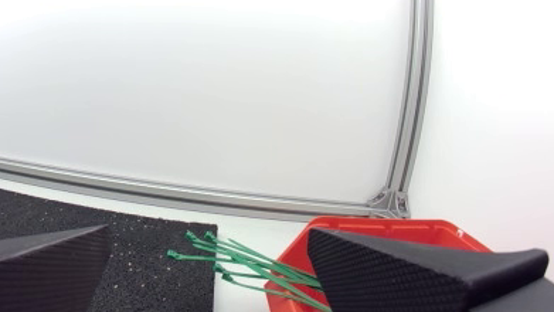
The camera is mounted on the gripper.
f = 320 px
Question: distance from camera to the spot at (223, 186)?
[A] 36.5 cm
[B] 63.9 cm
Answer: [B]

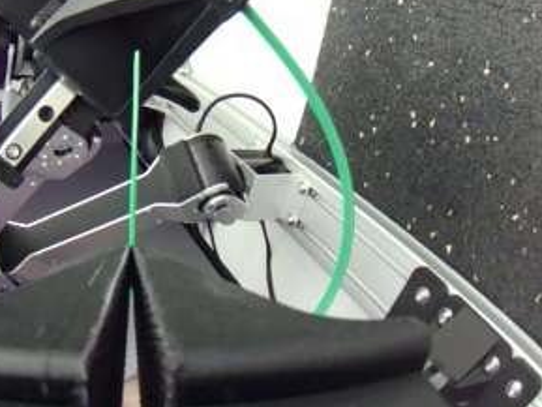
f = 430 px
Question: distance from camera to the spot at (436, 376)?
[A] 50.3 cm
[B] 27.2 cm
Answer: [B]

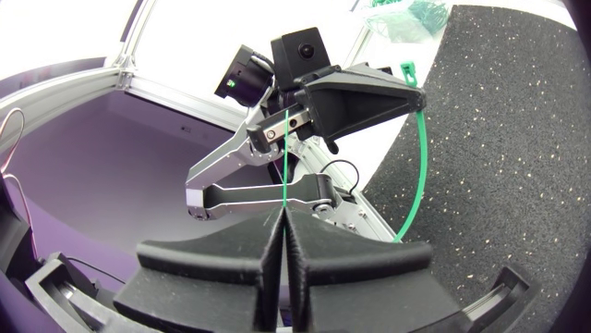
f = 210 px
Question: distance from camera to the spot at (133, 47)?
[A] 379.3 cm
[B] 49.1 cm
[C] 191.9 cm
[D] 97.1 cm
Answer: [B]

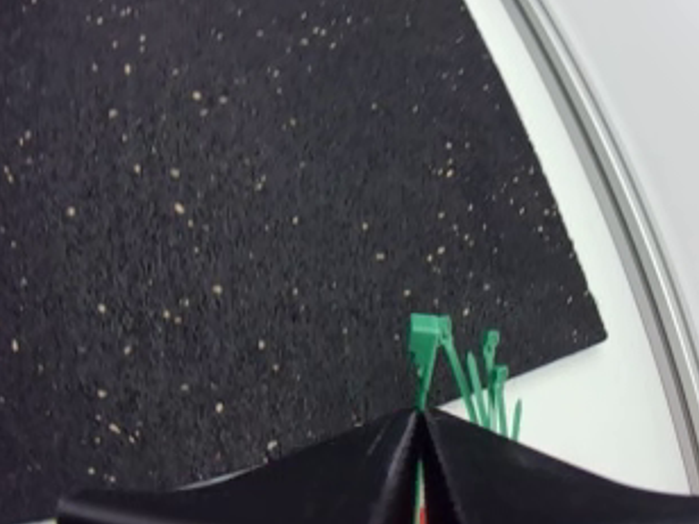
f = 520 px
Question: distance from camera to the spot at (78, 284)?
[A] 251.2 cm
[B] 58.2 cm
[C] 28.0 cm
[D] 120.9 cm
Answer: [C]

